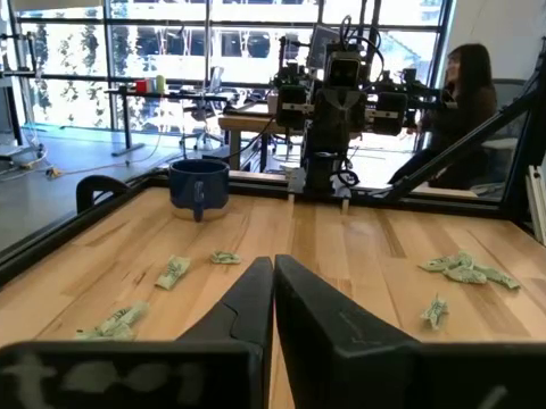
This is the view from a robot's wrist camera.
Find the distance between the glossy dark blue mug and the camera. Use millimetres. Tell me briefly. Looking through the camera, the glossy dark blue mug is about 598 millimeters away.
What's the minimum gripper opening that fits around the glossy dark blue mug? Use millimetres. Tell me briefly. The glossy dark blue mug has a width of 97 millimeters.
